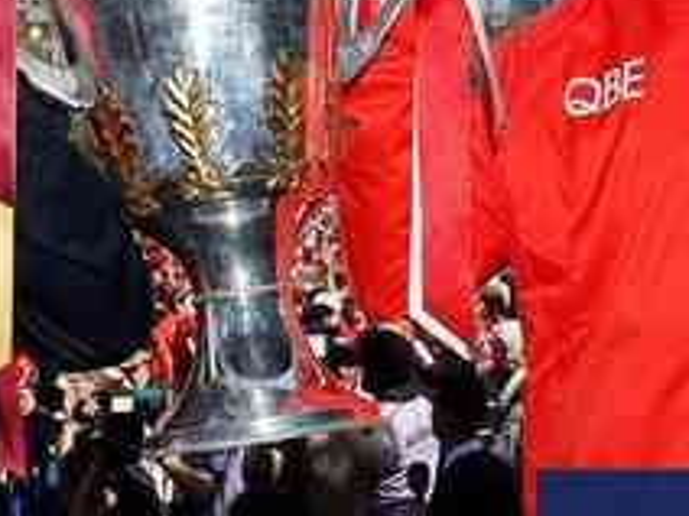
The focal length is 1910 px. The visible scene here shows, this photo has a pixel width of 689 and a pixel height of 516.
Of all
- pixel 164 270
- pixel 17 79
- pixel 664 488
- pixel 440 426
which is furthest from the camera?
pixel 164 270

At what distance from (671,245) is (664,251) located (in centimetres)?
1

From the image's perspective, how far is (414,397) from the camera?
8879 mm

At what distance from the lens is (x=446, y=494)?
7180 millimetres

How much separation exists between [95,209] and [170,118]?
0.14m

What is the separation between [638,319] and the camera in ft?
7.13

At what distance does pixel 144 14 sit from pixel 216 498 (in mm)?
6517

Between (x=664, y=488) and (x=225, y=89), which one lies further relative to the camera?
(x=225, y=89)

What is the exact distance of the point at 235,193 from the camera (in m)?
2.32

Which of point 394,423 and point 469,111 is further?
point 394,423

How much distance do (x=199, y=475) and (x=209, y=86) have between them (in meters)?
6.19

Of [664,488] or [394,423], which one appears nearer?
[664,488]

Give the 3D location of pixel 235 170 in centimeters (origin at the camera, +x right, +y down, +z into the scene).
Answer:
(-13, -11, 230)

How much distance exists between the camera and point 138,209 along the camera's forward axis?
92.2 inches

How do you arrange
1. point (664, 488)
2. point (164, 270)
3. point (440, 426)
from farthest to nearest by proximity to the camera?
point (164, 270) > point (440, 426) > point (664, 488)

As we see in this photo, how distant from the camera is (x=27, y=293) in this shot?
2.29m

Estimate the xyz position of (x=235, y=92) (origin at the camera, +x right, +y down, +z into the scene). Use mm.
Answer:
(-132, -200, 2299)

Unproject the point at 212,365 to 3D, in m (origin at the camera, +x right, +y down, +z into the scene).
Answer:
(-0.16, 0.13, 2.34)

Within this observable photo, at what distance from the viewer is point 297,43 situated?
2335mm

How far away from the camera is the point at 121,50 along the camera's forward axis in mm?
2321

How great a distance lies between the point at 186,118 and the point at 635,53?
21.1 inches

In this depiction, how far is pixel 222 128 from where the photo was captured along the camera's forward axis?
90.5 inches

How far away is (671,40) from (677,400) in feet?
1.37
